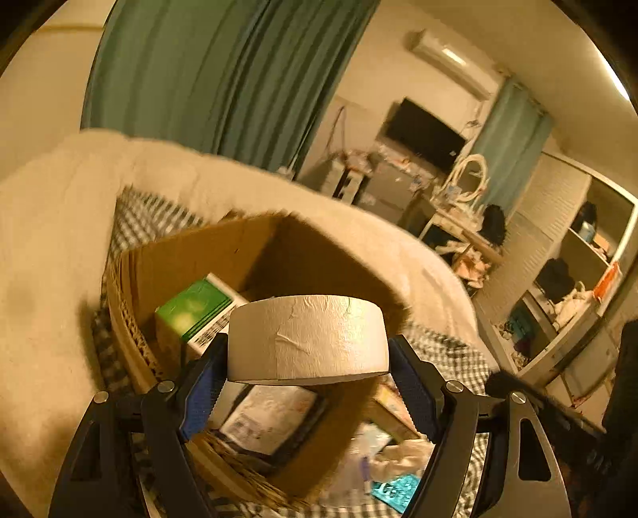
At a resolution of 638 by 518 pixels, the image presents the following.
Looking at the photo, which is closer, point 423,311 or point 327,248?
point 327,248

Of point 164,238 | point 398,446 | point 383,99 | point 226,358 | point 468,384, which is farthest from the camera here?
point 383,99

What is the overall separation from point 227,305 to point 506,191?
2.87m

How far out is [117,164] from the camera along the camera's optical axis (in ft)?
1.39

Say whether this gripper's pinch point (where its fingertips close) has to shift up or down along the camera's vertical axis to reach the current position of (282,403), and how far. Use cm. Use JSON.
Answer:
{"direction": "down", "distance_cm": 10.6}

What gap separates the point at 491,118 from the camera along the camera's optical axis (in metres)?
1.54

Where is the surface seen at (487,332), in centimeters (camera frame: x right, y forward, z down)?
(177.1, 192.8, 60.2)

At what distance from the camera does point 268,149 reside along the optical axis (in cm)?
208.4

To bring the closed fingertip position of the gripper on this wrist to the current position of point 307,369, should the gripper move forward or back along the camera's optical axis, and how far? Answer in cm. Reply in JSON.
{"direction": "back", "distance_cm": 5.1}

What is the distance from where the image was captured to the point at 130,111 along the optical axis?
73.9 cm

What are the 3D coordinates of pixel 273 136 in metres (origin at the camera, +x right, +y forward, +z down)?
(-0.331, 2.011, -1.257)

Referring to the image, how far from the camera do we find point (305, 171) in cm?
214.8

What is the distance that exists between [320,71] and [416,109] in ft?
2.96

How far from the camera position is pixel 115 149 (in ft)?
1.53

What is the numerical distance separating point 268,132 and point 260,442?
2.34 metres

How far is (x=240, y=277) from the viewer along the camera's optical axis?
361mm

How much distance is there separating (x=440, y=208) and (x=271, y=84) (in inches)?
73.06

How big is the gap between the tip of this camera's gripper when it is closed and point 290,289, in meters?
0.26

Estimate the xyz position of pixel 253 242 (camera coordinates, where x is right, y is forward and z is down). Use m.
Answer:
(-0.078, 0.332, -0.042)

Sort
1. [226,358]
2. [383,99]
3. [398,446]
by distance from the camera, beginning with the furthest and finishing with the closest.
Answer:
[383,99]
[398,446]
[226,358]

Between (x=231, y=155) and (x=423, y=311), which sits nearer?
(x=423, y=311)

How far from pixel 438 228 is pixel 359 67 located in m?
1.58

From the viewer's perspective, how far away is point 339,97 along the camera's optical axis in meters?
1.74

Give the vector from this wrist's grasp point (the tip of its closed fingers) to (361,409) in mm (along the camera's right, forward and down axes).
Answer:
(41, 38, 73)

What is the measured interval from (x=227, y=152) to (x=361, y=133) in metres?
1.27

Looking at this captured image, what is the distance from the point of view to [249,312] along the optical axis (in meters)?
0.09
